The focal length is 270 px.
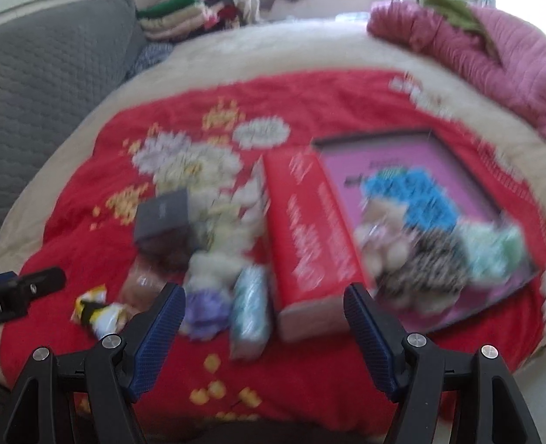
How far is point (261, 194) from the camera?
27.6cm

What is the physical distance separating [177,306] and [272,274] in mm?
116

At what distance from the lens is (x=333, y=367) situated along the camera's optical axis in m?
0.217

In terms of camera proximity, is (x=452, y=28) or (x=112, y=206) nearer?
(x=112, y=206)

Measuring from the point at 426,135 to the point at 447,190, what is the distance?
0.400 feet

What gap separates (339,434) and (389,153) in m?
0.389

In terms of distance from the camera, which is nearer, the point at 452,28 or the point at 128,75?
the point at 452,28

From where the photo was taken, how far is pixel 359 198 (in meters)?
0.340

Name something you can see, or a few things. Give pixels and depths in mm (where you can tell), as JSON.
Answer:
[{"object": "dark-rimmed tray", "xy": [440, 161], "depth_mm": 367}, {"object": "crumpled pink quilt", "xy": [511, 61]}, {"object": "cream bedspread", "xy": [315, 47], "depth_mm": 884}, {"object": "red carton", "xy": [311, 231], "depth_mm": 220}, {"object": "pale green tissue pack", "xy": [251, 309], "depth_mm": 214}, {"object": "grey padded headboard", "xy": [11, 83]}]

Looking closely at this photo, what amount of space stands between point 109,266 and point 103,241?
0.050 metres

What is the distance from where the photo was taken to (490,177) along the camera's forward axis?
12.90 inches

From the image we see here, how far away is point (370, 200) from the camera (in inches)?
11.06

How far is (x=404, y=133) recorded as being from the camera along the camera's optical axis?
0.392m

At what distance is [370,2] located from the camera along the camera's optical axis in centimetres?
204.6

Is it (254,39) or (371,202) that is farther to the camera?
(254,39)

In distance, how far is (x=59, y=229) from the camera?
0.392m

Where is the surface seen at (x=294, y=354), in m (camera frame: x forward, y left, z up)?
(0.229, -0.020, -0.124)

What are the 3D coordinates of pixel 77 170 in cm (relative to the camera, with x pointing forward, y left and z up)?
(48.6, 44.3, 11.5)
